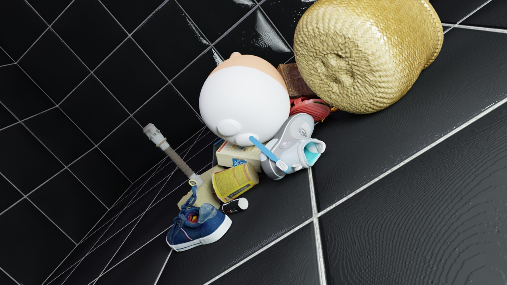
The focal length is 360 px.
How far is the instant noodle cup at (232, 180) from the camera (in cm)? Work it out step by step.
Opposite edges: (214, 190), (258, 175)
Real size parallel to the image plane ≈ 13.5 cm
Size in the image = √((258 - 214)² + (190 - 175)²) = 46 px
Distance = focal length × real size / size in the image = 360 × 13.5 / 46 = 105.7 cm
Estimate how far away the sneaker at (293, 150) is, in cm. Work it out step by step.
Opposite edges: (311, 116), (264, 172)
Real size parallel to the image plane ≈ 19.1 cm
Size in the image = √((311 - 264)² + (172 - 116)²) = 73 px
Distance = focal length × real size / size in the image = 360 × 19.1 / 73 = 94.2 cm
